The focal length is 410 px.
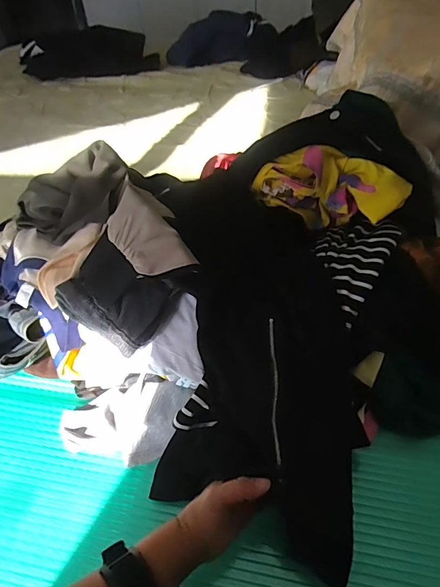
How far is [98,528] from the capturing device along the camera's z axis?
51.3cm

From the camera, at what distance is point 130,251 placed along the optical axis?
471 millimetres

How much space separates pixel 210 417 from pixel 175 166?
2.715 feet

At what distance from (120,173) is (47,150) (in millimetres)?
713

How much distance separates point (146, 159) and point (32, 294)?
71.5 cm

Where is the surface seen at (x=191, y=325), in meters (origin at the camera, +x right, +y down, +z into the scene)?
(-0.036, 0.040, 0.513)

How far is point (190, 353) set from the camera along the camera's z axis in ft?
1.671

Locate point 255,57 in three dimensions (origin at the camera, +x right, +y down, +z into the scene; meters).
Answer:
(0.129, -0.848, 1.481)

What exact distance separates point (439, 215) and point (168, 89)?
111.8 cm

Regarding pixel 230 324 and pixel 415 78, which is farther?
pixel 415 78

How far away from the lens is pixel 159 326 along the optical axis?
522 mm

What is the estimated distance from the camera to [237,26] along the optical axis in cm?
150.4

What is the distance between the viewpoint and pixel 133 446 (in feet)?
1.822

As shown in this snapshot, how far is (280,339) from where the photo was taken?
503mm

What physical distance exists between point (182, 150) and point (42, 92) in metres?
0.700

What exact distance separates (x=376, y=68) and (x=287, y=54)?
825 millimetres

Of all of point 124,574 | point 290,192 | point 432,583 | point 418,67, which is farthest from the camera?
point 418,67

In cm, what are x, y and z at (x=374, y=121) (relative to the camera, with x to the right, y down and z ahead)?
(21.8, -24.3, 58.2)

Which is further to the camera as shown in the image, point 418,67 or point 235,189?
point 418,67

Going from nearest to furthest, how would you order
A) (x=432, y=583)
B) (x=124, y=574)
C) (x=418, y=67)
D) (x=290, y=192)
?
1. (x=124, y=574)
2. (x=432, y=583)
3. (x=290, y=192)
4. (x=418, y=67)

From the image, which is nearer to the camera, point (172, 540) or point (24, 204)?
point (172, 540)

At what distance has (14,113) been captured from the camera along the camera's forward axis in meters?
1.444

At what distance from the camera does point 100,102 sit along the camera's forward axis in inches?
56.59
